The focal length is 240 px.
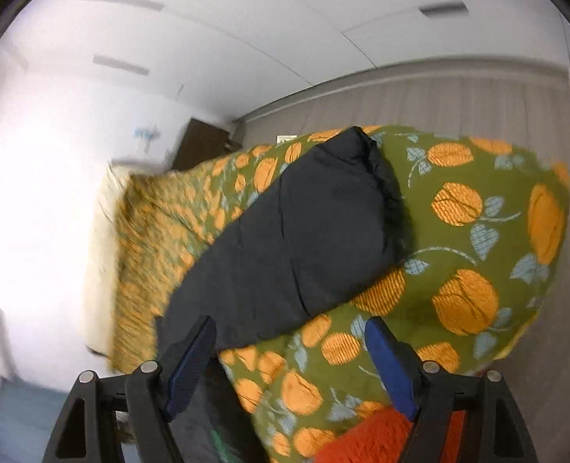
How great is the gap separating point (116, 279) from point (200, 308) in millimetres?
1542

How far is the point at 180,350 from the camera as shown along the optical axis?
76 millimetres

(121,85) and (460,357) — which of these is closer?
(460,357)

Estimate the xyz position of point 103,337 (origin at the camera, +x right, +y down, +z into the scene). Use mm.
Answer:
(-1568, 857, 1461)

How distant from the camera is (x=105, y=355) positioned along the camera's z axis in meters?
1.515

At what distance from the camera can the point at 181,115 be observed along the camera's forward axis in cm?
173.3

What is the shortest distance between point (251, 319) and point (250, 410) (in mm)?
126

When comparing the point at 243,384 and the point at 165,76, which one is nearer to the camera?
the point at 243,384

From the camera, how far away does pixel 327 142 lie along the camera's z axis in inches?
7.14

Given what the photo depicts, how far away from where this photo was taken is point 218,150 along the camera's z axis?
1.617m

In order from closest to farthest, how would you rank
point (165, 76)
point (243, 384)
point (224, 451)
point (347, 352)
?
1. point (347, 352)
2. point (224, 451)
3. point (243, 384)
4. point (165, 76)

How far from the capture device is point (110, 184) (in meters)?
1.404

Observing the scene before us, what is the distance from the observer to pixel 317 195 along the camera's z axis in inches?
6.80

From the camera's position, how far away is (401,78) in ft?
2.460

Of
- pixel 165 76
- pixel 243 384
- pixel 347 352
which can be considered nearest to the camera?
pixel 347 352

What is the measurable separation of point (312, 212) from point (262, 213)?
0.266ft

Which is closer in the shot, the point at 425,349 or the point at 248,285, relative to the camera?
the point at 425,349

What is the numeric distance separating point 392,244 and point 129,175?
1755 mm

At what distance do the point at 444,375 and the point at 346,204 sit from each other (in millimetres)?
114

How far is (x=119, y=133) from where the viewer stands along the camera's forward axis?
1.475 metres

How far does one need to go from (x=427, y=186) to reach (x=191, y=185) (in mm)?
632

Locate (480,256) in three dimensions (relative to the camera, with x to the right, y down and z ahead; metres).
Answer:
(0.107, 0.011, 0.099)

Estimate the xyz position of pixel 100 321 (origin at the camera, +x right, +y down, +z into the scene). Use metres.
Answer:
(-1.534, 0.698, 1.446)
